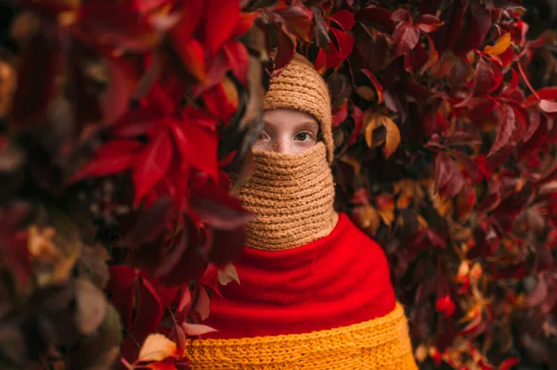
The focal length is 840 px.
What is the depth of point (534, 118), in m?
1.368
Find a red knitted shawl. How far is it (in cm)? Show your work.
Pixel: (305, 287)
Edges: (205, 321), (387, 265)
Span in pixels = sqrt((387 - 205)^2 + (321 - 265)^2) = 190 px
Physical span: about 28.6 cm
Distance = focal length * physical span / span in pixels = 840 * 28.6 / 190 = 126.4 cm
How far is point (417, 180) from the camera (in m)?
1.535
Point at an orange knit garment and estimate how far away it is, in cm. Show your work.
Pixel: (289, 198)
Edges: (267, 249), (319, 142)
Span in pixels = sqrt((319 - 267)^2 + (249 - 142)^2) = 119 px
Physical span: about 17.8 cm
Distance = focal length * physical span / span in pixels = 840 * 17.8 / 119 = 125.6 cm
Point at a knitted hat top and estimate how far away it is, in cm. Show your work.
Pixel: (303, 95)
Edges: (283, 69), (331, 161)
Span in pixels = sqrt((331 - 283)^2 + (161 - 69)^2) = 104 px
Physical span: about 15.7 cm
Distance = focal length * physical span / span in pixels = 840 * 15.7 / 104 = 126.8 cm
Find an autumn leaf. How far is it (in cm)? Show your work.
Pixel: (151, 164)
Edges: (134, 203), (167, 131)
Span in pixels = sqrt((167 - 134)^2 + (203 - 131)^2) = 79 px
Physical span: about 8.6 cm
Distance = focal length * physical span / span in pixels = 840 * 8.6 / 79 = 91.4 cm
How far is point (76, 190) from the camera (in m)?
0.909
